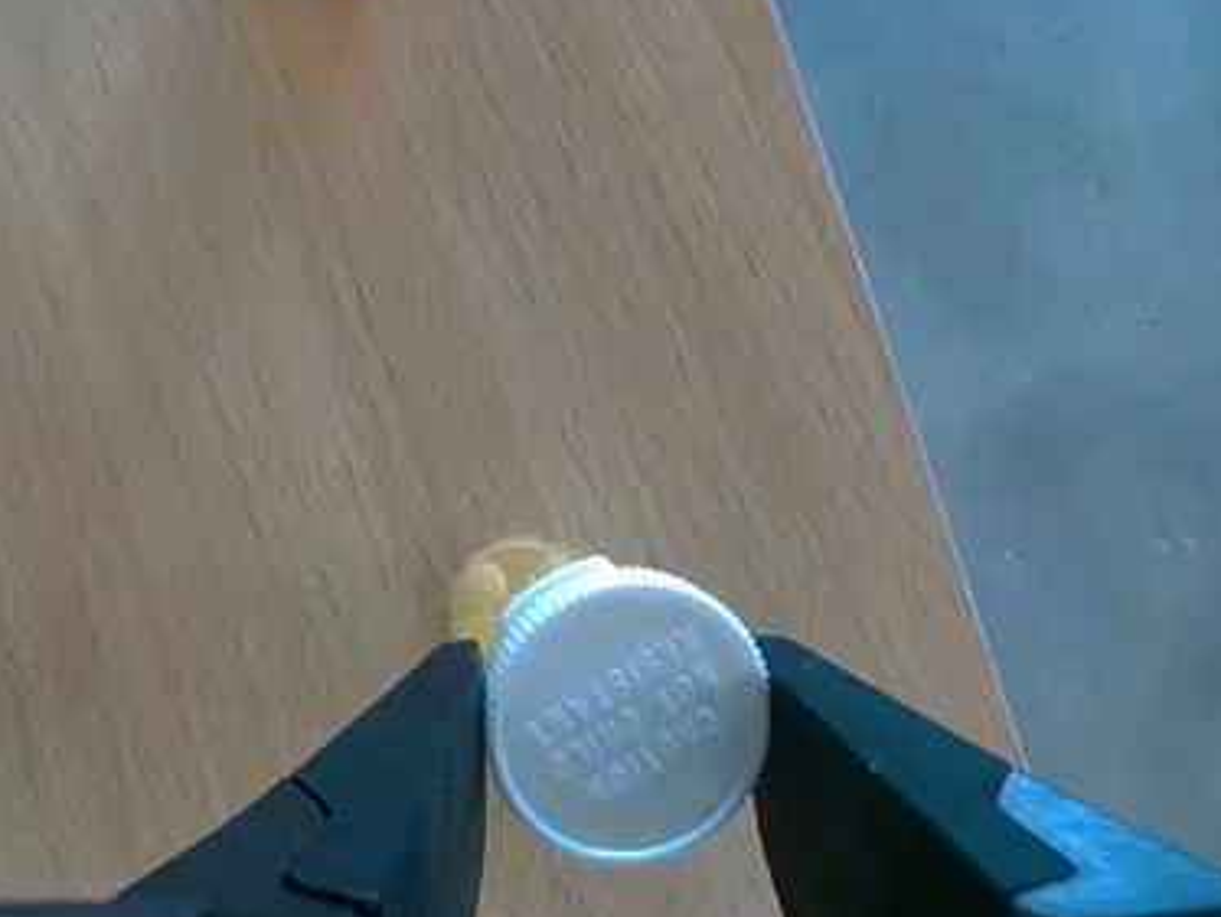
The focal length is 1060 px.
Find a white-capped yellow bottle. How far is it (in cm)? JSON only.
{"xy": [621, 713], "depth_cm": 9.4}
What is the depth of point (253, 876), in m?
0.060
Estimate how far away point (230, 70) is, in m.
0.142
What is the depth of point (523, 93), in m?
0.151
